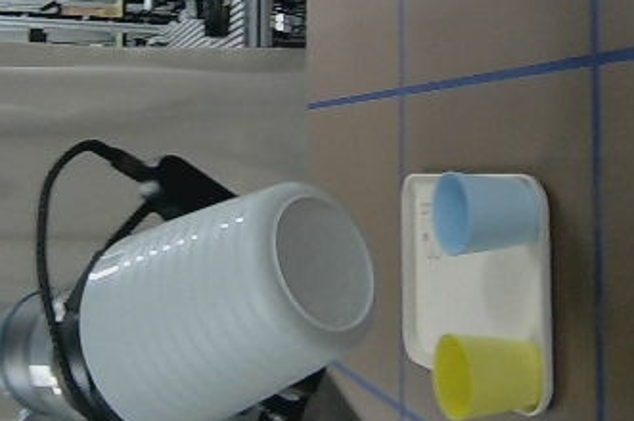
Input: How far is the yellow cup near (487,376) from me, looking through this camera in inches? Leave out the unit.
Output: 29.7
Input: I'm about to grab the yellow cup near (487,376). How wide is it in inches? Leave out the unit.
Output: 2.5
Input: how long the yellow cup near (487,376) is in inches? Leave out the unit.
Output: 3.7
